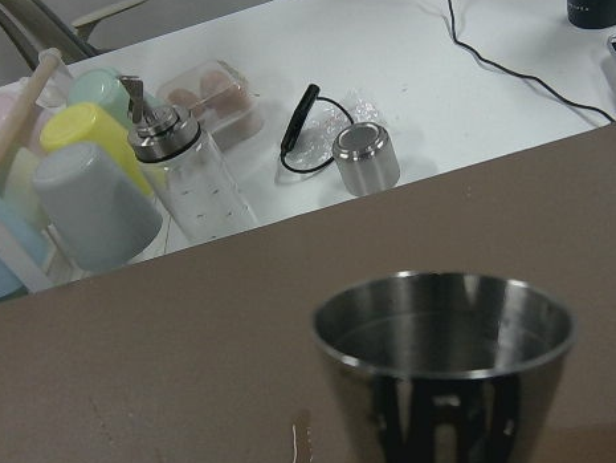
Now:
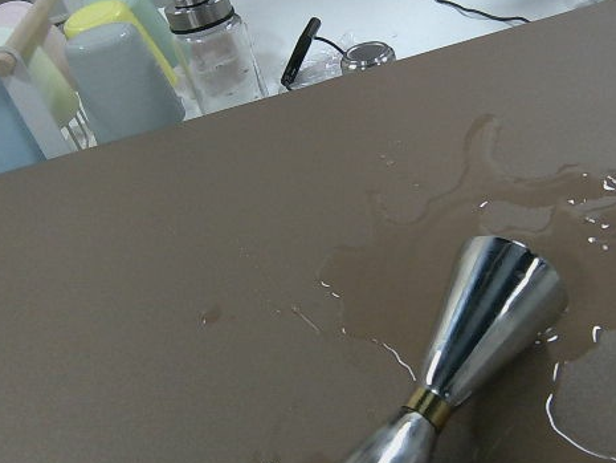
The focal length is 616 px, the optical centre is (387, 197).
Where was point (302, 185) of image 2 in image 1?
[239, 386]
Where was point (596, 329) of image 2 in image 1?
out of view
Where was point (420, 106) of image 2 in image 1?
[378, 278]
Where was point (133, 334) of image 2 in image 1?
out of view
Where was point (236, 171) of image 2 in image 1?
[180, 353]
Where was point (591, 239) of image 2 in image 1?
out of view
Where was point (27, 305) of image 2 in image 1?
out of view
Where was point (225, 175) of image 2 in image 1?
[169, 356]
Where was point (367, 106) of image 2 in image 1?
[325, 268]
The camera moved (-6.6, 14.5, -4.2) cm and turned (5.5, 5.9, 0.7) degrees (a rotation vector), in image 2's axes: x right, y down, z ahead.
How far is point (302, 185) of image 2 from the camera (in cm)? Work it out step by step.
In image 1: (239, 386)
Lens distortion: small
With the camera's turn undone = (239, 386) rotated by (-5.5, -5.9, -0.7) degrees = (166, 462)
Disparity in y = 462 − 185 = 277 px
Pixels from centre = 462 − 197 = 265 px
Depth = (focal length × move down − pixels from centre × move ahead) / disparity = (616 × 14.5 − 265 × (-4.2)) / 277 = (8932 − (-1113)) / 277 = 10045 / 277 = 36.3 cm
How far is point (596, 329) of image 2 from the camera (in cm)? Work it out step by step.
In image 1: out of view, so can't triangulate
Depth by eye ≈ 24.4 cm
